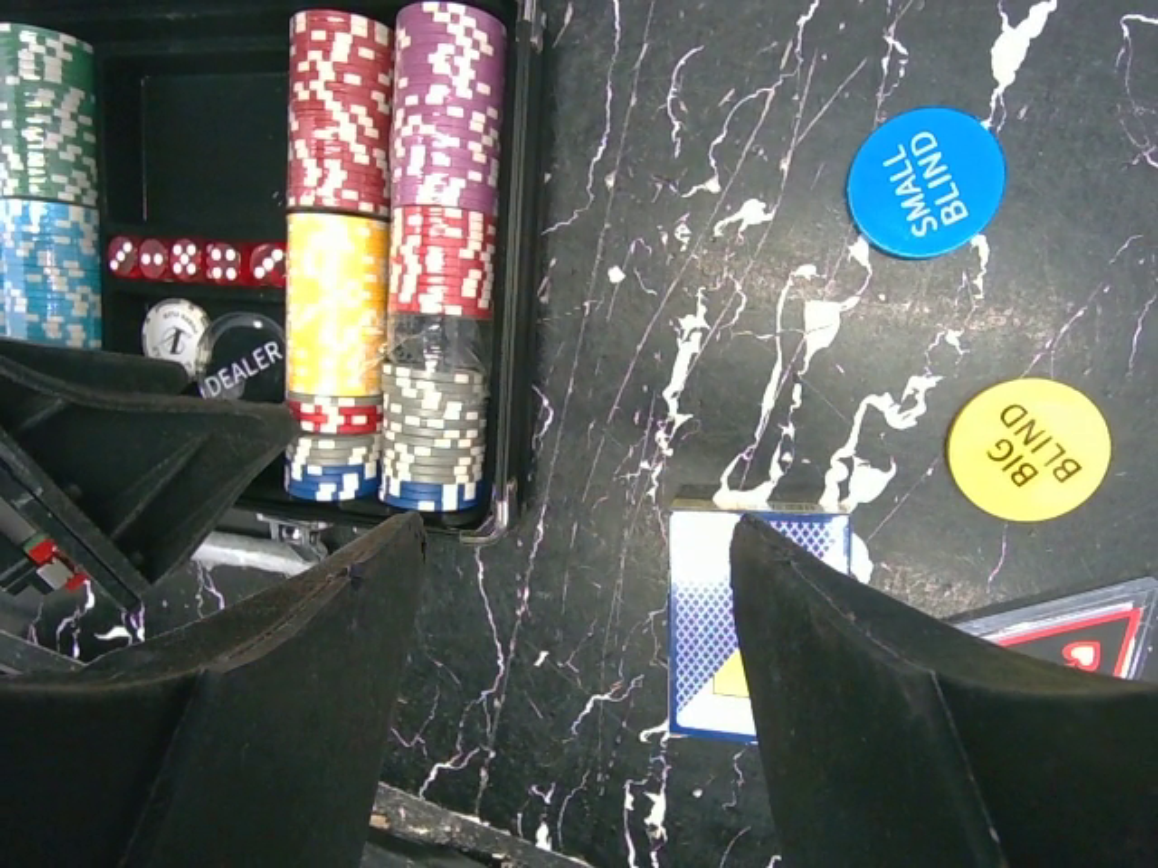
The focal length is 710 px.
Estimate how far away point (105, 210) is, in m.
0.308
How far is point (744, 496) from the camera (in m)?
0.278
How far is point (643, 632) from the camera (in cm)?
29.6
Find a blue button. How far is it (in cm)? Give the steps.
Pixel: (927, 179)
Endpoints: (894, 118), (958, 246)
Apparent size = √((958 − 894)² + (246 − 118)²) = 143 px
Physical size ≈ 4.9 cm
Depth = focal length × physical size ÷ apparent size = 710 × 4.9 ÷ 143 = 24.3 cm
